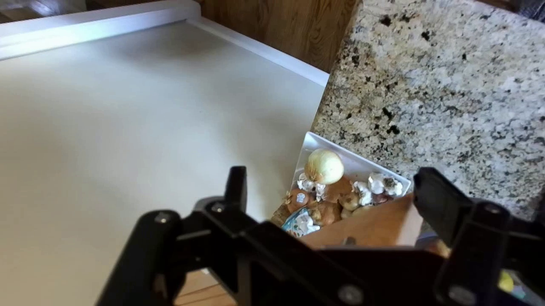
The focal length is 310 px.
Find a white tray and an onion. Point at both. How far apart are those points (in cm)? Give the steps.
White tray: at (360, 167), depth ≈ 76.3 cm
Onion: at (324, 168), depth ≈ 74.9 cm
Difference across the image ≈ 9.0 cm
Depth difference = 76.3 − 74.9 = 1.4 cm
Distance = √(difference across the image² + depth difference²) = √(9.0² + 1.4²) = 9.1 cm
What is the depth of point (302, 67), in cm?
169.3
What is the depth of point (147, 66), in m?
1.44
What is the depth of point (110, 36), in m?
1.58
